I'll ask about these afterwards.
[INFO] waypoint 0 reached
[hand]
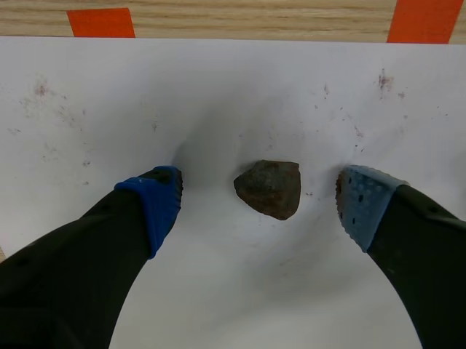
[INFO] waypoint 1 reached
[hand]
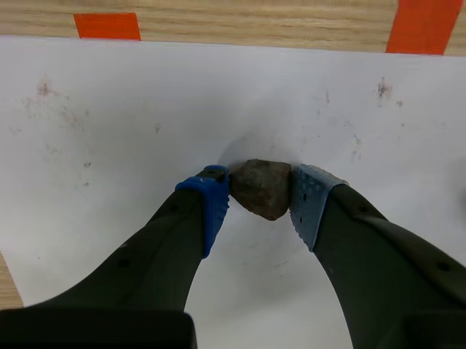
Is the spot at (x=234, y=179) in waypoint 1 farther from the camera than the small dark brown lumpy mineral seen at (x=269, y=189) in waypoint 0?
yes
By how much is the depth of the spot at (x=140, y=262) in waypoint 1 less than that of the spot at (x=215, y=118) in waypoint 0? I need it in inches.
1.2
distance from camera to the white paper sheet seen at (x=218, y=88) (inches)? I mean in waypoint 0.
4.0
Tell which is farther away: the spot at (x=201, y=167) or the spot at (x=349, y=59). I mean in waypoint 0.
spot at (x=201, y=167)
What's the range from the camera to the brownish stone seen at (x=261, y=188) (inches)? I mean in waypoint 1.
4.9
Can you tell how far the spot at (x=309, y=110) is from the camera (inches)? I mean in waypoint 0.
4.1
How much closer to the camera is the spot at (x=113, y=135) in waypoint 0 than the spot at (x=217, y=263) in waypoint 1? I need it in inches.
1.3
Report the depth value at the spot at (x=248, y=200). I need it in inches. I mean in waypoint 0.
4.3
